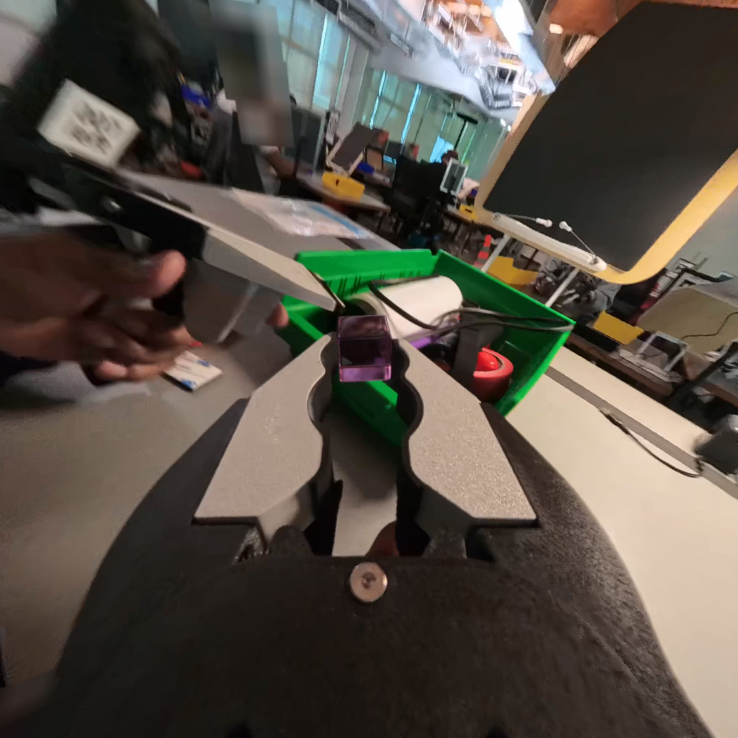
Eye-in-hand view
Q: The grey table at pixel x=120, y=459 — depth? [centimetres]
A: In camera coordinates, the grey table at pixel x=120, y=459 has a depth of 18.6 centimetres.
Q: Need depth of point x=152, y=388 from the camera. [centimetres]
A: Point x=152, y=388 appears at a camera distance of 23.2 centimetres.
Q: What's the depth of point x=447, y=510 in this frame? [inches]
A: The camera is separated from point x=447, y=510 by 2.6 inches.
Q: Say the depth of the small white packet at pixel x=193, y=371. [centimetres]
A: Relative to the camera, the small white packet at pixel x=193, y=371 sits at a depth of 25.6 centimetres.
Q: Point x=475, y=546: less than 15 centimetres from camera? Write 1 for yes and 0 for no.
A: 1
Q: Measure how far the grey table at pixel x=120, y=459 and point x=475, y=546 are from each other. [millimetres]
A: The distance separating the grey table at pixel x=120, y=459 and point x=475, y=546 is roughly 212 millimetres.
